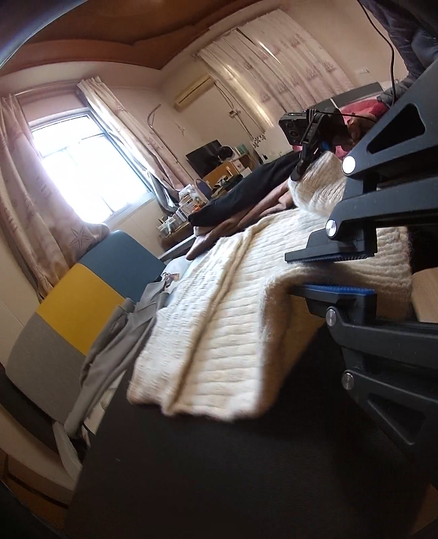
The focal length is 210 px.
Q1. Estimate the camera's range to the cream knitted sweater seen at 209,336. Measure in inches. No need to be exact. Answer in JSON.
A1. {"estimate_in": 12}

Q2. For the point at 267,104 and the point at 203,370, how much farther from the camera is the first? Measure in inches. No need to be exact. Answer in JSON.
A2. {"estimate_in": 83}

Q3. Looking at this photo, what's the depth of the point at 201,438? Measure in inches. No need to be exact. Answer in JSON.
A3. {"estimate_in": 8}

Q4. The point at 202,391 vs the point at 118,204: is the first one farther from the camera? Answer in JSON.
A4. {"estimate": false}

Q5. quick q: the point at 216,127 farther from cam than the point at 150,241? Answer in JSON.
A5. {"estimate": true}

